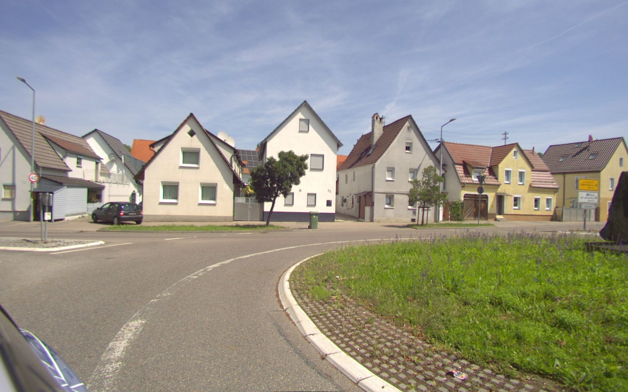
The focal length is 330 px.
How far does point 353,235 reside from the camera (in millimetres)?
16946

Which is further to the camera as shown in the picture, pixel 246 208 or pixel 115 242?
pixel 246 208

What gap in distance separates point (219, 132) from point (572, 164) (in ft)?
131

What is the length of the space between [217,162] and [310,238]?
11350 mm

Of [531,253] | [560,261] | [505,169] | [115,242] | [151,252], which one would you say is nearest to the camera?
[560,261]

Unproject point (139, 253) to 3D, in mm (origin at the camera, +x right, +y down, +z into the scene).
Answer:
(-5256, 1763, 10115)

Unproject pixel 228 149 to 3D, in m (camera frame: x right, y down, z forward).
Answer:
(-6.27, -3.46, 25.31)

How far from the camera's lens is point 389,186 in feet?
88.2

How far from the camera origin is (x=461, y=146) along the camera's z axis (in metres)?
33.4

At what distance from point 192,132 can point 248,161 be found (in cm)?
3941

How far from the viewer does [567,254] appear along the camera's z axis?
5960mm

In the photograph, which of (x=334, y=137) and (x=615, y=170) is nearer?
(x=334, y=137)

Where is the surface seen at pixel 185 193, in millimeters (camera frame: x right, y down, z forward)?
(-8834, -107, 23334)

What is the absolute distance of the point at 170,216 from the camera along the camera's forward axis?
75.9 ft

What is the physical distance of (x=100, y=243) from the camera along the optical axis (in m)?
12.2

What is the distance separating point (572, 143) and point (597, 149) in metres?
3.49

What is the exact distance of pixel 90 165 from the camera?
28.7 m

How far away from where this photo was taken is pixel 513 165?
3227 centimetres

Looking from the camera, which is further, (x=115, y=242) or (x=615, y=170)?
(x=615, y=170)

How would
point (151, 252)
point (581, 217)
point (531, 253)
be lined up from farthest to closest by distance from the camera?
point (581, 217) → point (151, 252) → point (531, 253)

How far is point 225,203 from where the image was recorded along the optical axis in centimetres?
2384

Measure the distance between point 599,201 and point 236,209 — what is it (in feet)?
79.0

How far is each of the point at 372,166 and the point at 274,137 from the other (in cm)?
839
